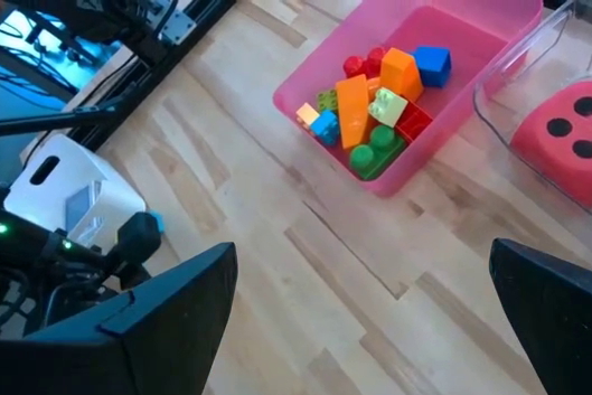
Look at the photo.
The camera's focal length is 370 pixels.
1. If I want to set a napkin beside the red die at (588, 138) on the side away from the orange brick at (401, 82), which side of the red die at (588, 138) is that in the image, left or right?
right
2. Relative to the red die at (588, 138), is a leftward gripper move in the camera view a move away from or toward it?
away from
